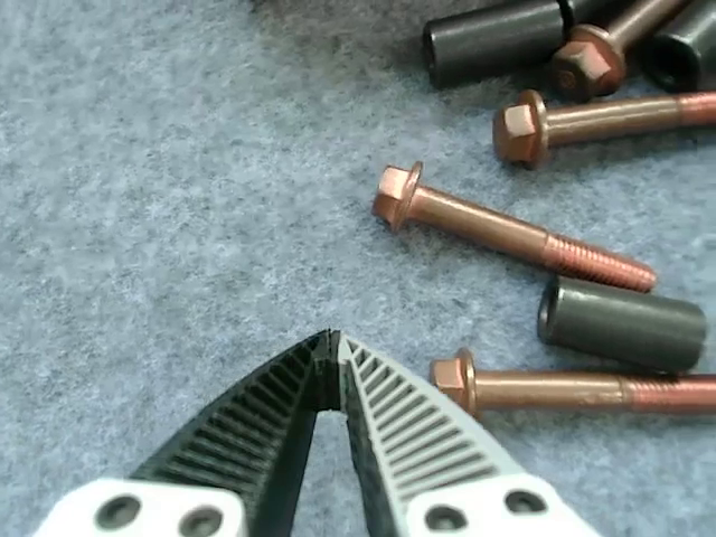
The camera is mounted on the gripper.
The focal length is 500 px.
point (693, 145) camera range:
5.1 inches
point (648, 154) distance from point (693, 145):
0.4 inches
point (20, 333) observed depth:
5.6 inches
